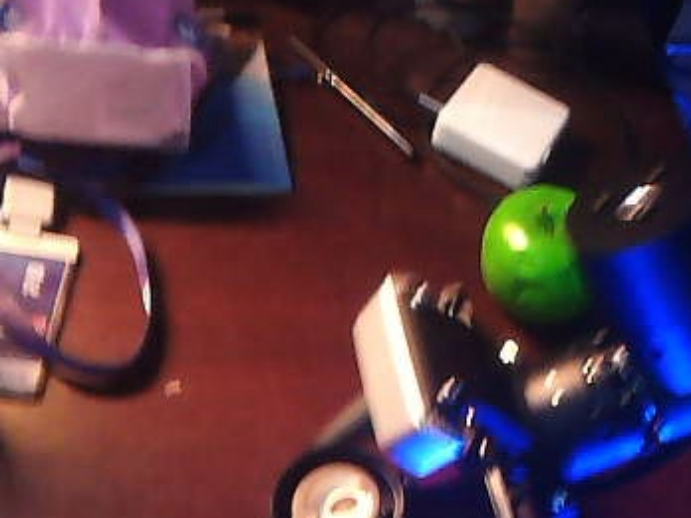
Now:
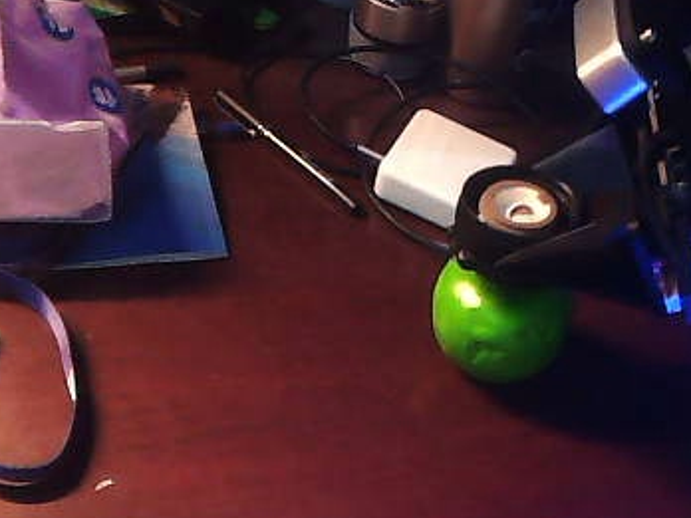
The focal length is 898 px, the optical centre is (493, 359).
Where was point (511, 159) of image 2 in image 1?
[564, 119]
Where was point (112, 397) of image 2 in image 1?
[182, 311]
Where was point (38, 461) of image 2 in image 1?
[114, 362]
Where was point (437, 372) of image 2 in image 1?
[484, 311]
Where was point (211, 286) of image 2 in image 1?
[276, 218]
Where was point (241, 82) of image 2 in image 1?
[312, 30]
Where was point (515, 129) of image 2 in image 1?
[570, 90]
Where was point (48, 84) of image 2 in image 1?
[139, 15]
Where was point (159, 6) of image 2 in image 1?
out of view
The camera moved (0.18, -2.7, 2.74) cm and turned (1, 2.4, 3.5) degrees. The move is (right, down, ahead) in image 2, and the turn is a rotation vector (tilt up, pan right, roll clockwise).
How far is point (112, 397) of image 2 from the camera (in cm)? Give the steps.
In image 1: (182, 311)
Lens distortion: small
With the camera's turn undone = (182, 311) rotated by (-1, -2.4, -3.5) degrees = (138, 347)
Disparity in y = 347 - 397 = -50 px
Pixels from centre = 347 - 359 = -12 px
Depth = (focal length × move down - pixels from centre × move ahead) / disparity = (898 × (-2.7) - (-12) × 2.74) / (-50) = (-2424.6 - (-32.88)) / (-50) = -2391.72 / (-50) = 47.8 cm
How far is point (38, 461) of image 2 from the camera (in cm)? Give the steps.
In image 1: (114, 362)
Lens distortion: small
With the camera's turn undone = (114, 362) rotated by (-1, -2.4, -3.5) degrees = (70, 403)
Disparity in y = 403 - 461 = -58 px
Pixels from centre = 403 - 359 = 44 px
Depth = (focal length × move down - pixels from centre × move ahead) / disparity = (898 × (-2.7) - 44 × 2.74) / (-58) = (-2424.6 - 120.56) / (-58) = -2545.16 / (-58) = 43.9 cm
